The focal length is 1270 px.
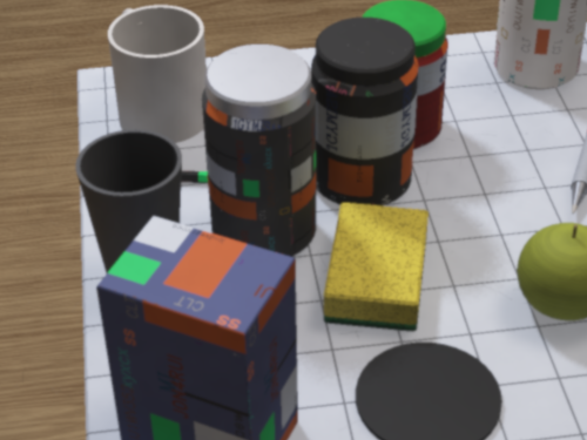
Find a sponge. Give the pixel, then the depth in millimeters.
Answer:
[376, 268], 880 millimeters

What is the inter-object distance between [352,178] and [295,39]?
137.1 cm

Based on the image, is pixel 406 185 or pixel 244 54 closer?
pixel 244 54

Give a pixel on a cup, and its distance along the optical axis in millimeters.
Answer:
[128,173], 888 millimeters

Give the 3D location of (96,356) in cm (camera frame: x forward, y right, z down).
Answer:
(86.0, -13.3, 9.2)

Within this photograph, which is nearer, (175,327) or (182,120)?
(175,327)

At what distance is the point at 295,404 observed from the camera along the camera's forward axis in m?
0.80

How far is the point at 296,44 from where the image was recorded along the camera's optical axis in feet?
7.45

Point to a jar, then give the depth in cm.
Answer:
[261,148], 85.0 cm

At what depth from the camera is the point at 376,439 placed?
2.634ft

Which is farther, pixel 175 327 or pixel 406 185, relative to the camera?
pixel 406 185

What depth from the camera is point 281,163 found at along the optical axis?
862 mm

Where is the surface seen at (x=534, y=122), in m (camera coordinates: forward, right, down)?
(1.051, 0.199, -0.080)

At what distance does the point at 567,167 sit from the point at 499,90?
0.369 ft

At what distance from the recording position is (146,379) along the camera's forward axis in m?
0.74

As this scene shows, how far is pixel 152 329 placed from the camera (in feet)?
2.32

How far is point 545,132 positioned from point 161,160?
13.44 inches

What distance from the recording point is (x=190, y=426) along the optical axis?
2.460 ft

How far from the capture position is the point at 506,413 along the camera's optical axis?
81.8 cm

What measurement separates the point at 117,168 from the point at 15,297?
37.82 inches
